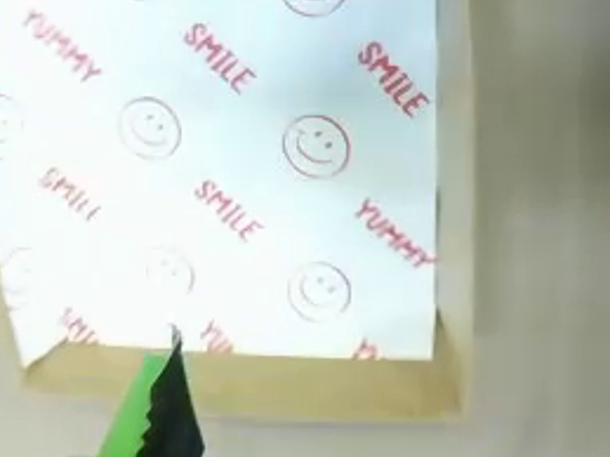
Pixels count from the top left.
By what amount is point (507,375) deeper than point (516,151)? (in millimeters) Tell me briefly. About 36 mm.
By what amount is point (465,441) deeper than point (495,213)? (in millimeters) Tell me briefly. About 39 mm.
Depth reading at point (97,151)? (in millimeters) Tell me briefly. 226 mm, roughly.
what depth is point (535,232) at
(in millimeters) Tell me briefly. 217 mm, roughly.
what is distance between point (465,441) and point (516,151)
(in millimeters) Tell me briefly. Around 99 mm, point to point.
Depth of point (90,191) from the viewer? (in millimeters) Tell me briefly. It's about 233 mm away.
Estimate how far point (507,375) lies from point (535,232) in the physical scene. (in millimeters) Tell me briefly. Looks like 50 mm.
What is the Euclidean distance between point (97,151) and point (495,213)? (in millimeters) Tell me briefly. The distance is about 107 mm.
